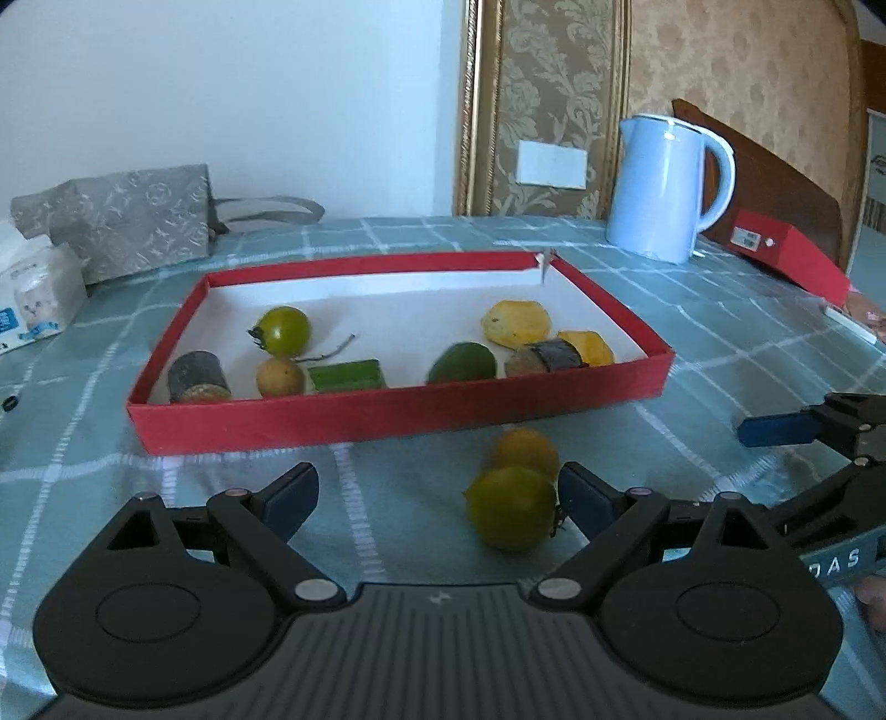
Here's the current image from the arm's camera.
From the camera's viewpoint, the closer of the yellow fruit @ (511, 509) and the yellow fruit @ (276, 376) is the yellow fruit @ (511, 509).
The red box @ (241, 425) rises 3.1 centimeters from the table.
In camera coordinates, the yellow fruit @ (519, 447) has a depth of 17.7 centimeters.
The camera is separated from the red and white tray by 32.9 centimeters.
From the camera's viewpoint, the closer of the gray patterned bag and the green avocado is the green avocado.
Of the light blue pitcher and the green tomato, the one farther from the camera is the light blue pitcher.
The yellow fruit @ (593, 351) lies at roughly 25.1 centimeters from the camera.
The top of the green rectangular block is 3.5 centimeters above the table.
